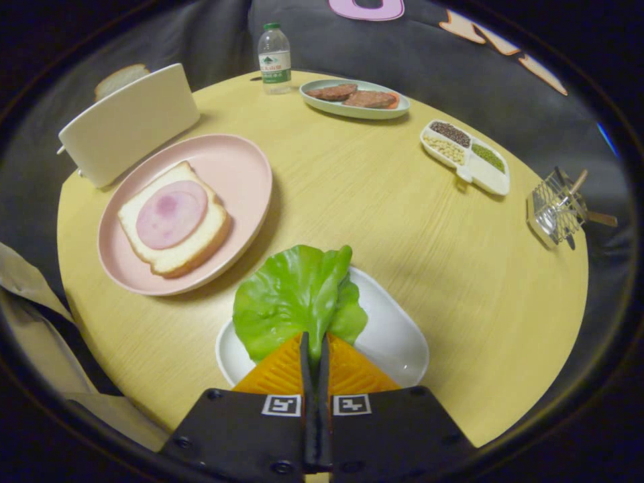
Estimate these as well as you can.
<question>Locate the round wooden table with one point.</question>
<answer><393, 221></answer>
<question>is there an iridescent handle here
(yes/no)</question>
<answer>no</answer>
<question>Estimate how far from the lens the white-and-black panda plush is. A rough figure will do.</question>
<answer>not in the image</answer>
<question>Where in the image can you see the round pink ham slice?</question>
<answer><172, 213></answer>
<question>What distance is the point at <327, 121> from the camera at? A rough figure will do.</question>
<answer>0.29 meters</answer>
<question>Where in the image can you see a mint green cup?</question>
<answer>can't see any mint green cup</answer>
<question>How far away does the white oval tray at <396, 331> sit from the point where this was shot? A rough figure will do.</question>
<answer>0.14 meters</answer>
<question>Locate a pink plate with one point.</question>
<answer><239, 174></answer>
